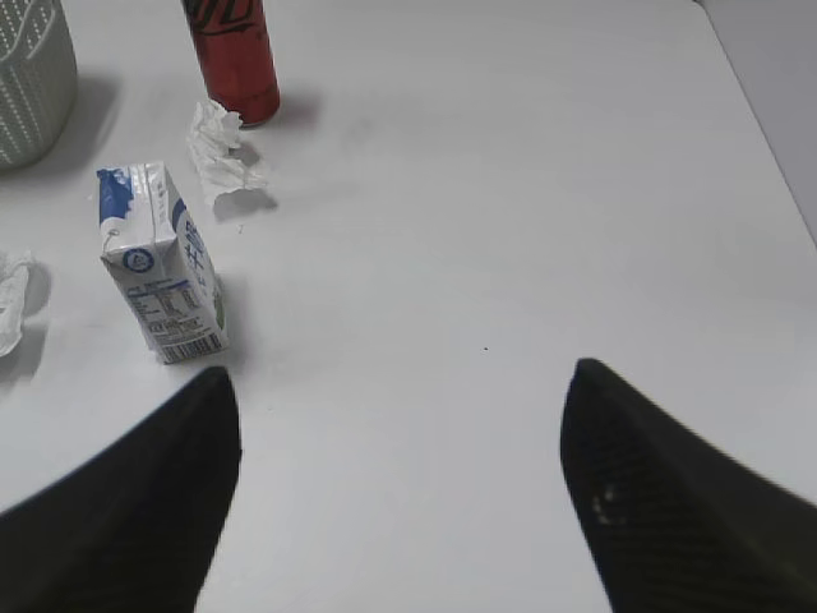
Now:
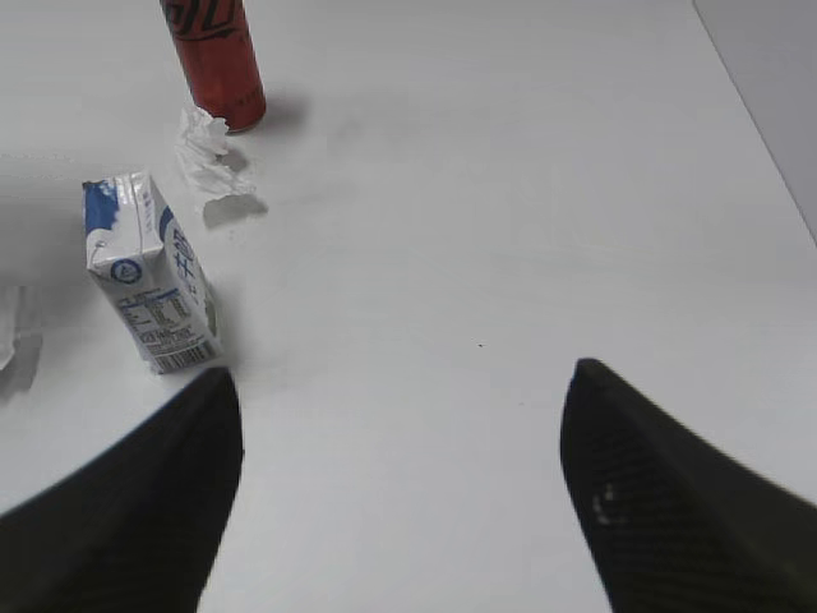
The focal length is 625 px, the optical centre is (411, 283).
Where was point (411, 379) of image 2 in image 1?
[416, 380]
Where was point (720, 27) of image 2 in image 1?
[735, 41]
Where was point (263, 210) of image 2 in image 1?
[273, 205]
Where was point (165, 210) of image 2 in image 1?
[178, 201]
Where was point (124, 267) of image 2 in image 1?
[136, 256]
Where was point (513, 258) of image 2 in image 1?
[521, 263]
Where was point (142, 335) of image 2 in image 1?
[150, 324]
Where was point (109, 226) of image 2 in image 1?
[122, 215]
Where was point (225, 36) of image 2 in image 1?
[242, 31]
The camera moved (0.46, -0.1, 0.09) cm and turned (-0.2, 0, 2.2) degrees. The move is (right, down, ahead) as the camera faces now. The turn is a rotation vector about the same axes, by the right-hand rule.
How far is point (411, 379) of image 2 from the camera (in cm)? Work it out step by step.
Same point in image 1: (416, 380)
Lens distortion: small
Corrected for the turn = (416, 380) rotated by (0.2, 0, -2.2) degrees = (420, 378)
Shift in x = 420 - 411 = 9 px, too small to triangulate
Estimated depth ≈ 36.3 cm
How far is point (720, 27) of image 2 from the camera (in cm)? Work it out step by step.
Same point in image 1: (735, 41)
Lens distortion: small
Corrected for the turn = (735, 41) rotated by (0.2, 0, -2.2) degrees = (726, 26)
Shift in x = 726 - 720 = 6 px, too small to triangulate
Estimated depth ≈ 54.8 cm
